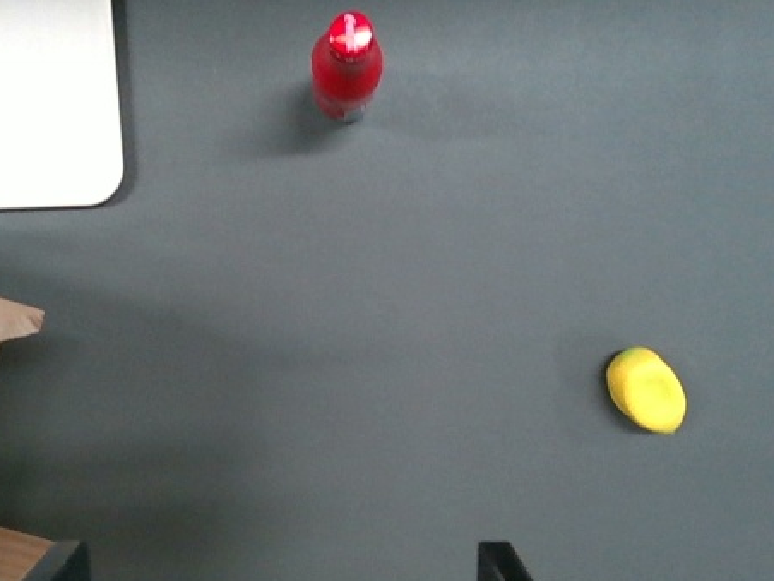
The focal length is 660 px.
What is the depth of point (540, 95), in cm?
58.2
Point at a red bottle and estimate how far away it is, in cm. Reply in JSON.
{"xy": [346, 60], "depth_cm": 41.5}
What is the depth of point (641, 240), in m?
0.60
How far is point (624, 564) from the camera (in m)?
0.65
